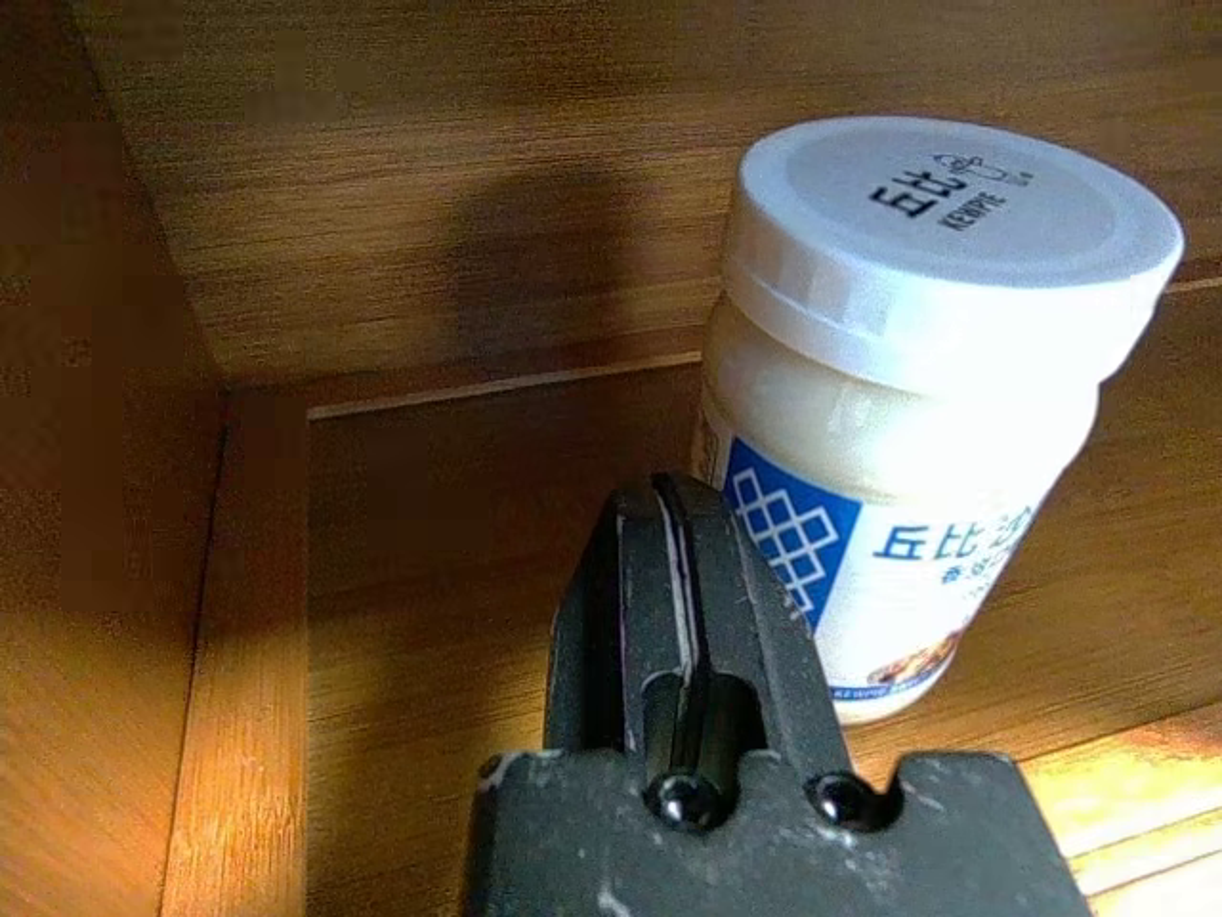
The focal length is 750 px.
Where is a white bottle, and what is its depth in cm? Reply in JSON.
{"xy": [940, 281], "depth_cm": 8.0}
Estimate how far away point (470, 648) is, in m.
0.16
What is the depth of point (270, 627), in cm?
16.2
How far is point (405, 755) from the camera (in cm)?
14.2
